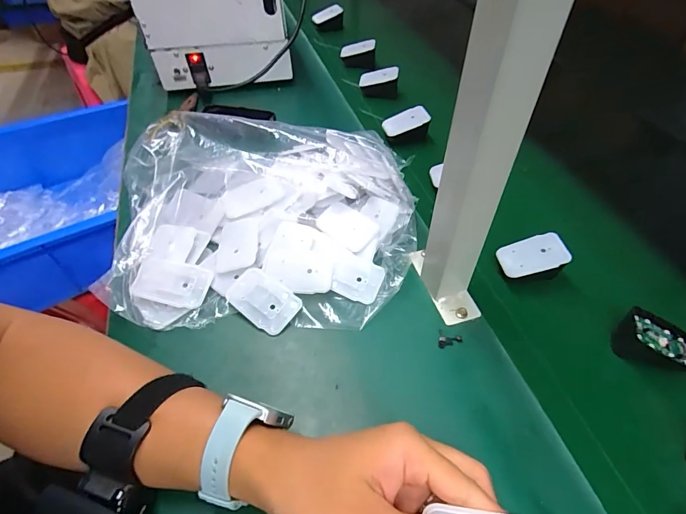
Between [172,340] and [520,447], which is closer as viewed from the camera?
[520,447]

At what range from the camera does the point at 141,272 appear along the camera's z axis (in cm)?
40.7

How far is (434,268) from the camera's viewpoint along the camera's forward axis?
0.412 m

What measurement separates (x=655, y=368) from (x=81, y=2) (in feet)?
5.454

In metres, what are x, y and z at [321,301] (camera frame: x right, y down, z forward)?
(-0.020, 0.046, 0.401)

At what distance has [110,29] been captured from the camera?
127.3 cm

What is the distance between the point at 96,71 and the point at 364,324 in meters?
1.462

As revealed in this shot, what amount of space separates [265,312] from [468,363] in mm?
197

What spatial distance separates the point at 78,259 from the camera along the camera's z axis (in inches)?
26.20

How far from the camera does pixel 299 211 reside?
1.493ft

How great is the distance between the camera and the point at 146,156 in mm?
502

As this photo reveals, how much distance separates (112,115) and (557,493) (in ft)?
3.424

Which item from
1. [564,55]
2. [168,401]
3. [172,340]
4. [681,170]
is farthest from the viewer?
[564,55]

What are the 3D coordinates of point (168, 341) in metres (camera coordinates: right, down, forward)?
(-0.161, 0.079, 0.379)

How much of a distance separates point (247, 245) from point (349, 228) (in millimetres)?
112

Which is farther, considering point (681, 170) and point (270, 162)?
point (681, 170)

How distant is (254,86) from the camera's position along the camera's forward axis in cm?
70.0

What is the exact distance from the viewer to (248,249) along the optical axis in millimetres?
433

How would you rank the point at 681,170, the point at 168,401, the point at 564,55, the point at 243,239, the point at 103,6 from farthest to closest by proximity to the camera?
1. the point at 103,6
2. the point at 564,55
3. the point at 681,170
4. the point at 243,239
5. the point at 168,401

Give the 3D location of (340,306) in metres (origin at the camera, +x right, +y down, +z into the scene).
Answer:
(-0.001, 0.051, 0.400)

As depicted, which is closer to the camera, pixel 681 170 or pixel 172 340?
pixel 172 340

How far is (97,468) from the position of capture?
26.4 cm

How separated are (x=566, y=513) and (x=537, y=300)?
20.5 cm
